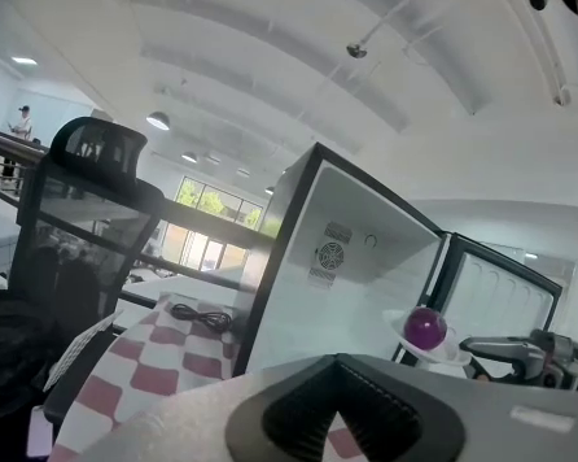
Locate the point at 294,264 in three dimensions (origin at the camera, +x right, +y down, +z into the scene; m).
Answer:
(0.015, 0.093, 0.553)

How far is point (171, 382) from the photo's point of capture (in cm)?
28.4

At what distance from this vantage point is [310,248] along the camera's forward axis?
22.09 inches

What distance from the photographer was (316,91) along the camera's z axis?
3131 mm

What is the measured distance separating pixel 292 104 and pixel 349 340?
166.06 inches

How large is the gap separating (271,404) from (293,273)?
0.503 m

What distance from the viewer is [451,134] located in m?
2.177

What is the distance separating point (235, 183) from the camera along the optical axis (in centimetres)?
606.0

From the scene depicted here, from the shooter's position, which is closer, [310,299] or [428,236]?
[428,236]

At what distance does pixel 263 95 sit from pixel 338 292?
4.205 metres

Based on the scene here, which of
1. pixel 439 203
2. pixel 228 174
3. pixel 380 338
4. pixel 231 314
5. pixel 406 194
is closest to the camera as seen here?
pixel 380 338

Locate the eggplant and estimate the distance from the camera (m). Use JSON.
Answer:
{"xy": [425, 326], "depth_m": 0.164}

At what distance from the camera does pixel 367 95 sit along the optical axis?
2822 mm

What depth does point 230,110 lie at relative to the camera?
4189 mm

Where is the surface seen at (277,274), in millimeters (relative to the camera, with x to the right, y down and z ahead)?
(-20, 73, 327)

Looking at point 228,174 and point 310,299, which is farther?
point 228,174

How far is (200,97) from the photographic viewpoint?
391.4cm

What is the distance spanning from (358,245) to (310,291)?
0.696 ft
